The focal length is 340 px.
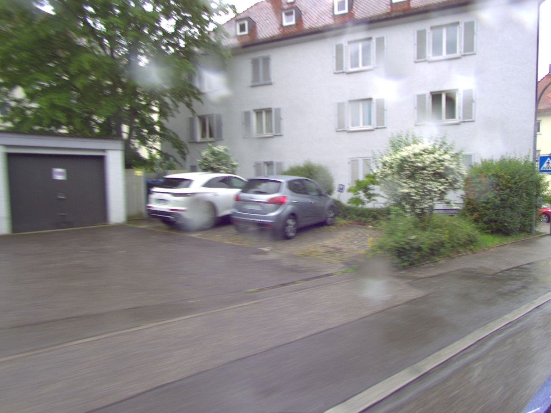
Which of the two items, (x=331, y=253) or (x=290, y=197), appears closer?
(x=331, y=253)

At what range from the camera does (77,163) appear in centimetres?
1055

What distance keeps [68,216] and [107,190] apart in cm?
129

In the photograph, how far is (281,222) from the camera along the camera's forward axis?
8.67 metres

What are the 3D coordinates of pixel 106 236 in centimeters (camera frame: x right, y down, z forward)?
(-427, 73, 888)

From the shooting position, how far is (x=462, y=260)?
24.8 ft

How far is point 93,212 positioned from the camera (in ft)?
35.6

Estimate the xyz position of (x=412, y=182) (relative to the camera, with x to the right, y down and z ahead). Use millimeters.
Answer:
(3164, -539, 7735)

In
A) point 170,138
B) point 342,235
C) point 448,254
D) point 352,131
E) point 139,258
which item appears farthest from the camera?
point 170,138

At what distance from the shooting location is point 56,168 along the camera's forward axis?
1025 cm

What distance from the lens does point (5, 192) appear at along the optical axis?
9.35 metres

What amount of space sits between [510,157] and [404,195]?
597cm

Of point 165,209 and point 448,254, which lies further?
point 165,209

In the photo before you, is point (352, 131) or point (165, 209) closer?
point (165, 209)

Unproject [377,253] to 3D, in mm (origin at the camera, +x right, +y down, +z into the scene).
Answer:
(1936, 854, 6375)

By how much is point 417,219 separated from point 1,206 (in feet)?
34.9

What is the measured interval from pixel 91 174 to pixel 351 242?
8112mm

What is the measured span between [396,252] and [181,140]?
16.8m

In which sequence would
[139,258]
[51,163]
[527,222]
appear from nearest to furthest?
[139,258]
[51,163]
[527,222]

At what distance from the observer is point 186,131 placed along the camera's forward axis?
810 inches

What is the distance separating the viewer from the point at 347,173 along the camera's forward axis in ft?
55.0

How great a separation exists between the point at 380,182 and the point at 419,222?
14.3ft

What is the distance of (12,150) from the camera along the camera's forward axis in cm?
951
